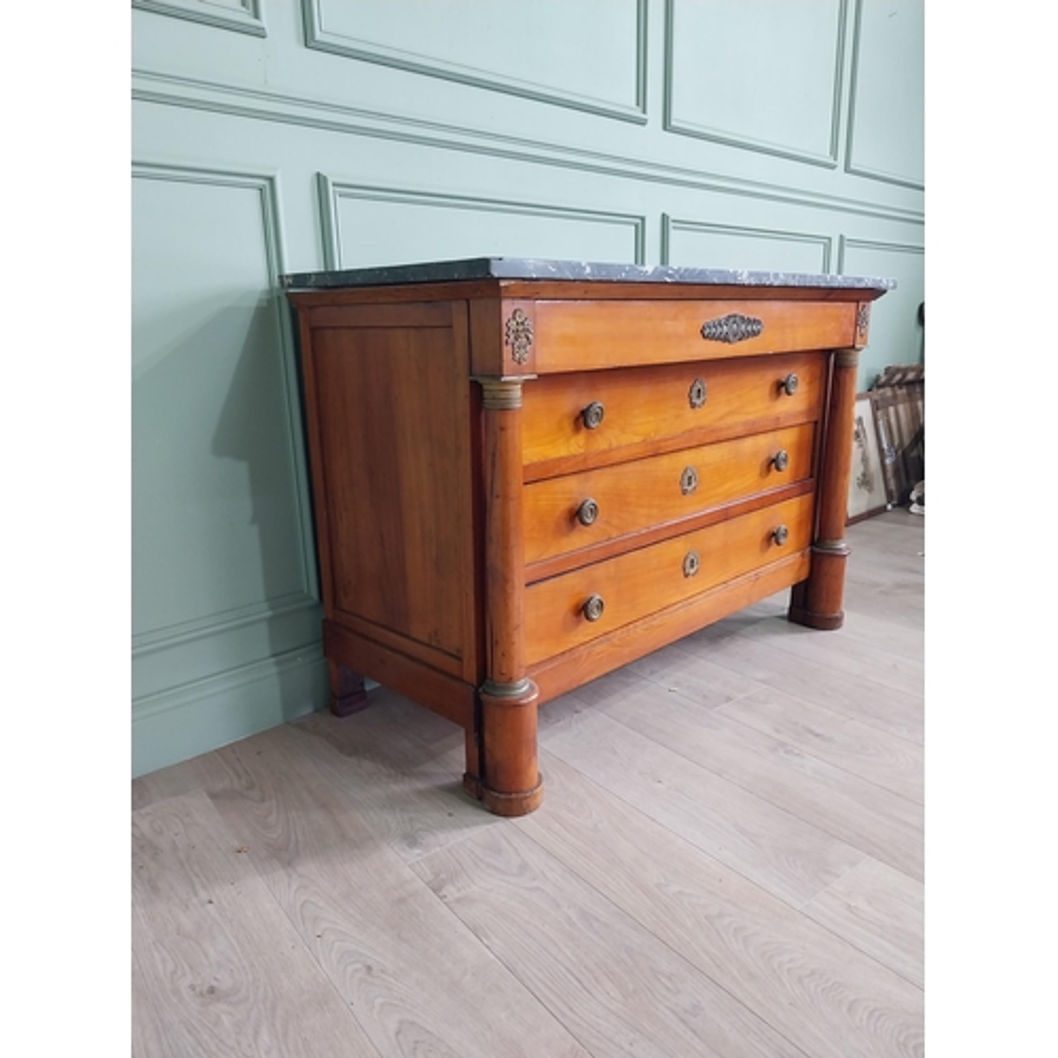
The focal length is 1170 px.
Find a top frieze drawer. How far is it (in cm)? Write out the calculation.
Location: (682, 333)
Edges: (534, 341), (855, 324)
Size in the image = √((855 - 534)² + (341 - 324)²) = 321 px
True size ≈ 62.9 cm
Depth = focal length · true size / size in the image = 1170 · 62.9 / 321 = 229.3 cm
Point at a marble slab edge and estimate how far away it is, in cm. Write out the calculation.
Location: (572, 271)
Edges: (284, 276), (894, 280)
Size in the image = √((894 - 284)² + (280 - 276)²) = 610 px
True size ≈ 104.1 cm
Depth = focal length · true size / size in the image = 1170 · 104.1 / 610 = 199.7 cm
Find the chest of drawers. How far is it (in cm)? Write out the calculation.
Location: (563, 475)
Edges: (322, 559), (855, 373)
Size in the image = √((855 - 322)² + (559 - 373)²) = 565 px
True size ≈ 111.4 cm
Depth = focal length · true size / size in the image = 1170 · 111.4 / 565 = 230.7 cm
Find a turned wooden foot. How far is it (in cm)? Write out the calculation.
Location: (822, 589)
Edges: (811, 627), (836, 542)
Size in the image = √((836 - 811)² + (627 - 542)²) = 89 px
True size ≈ 22.7 cm
Depth = focal length · true size / size in the image = 1170 · 22.7 / 89 = 298.4 cm
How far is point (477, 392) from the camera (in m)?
2.08
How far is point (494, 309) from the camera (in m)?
1.98
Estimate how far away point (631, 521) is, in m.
2.40
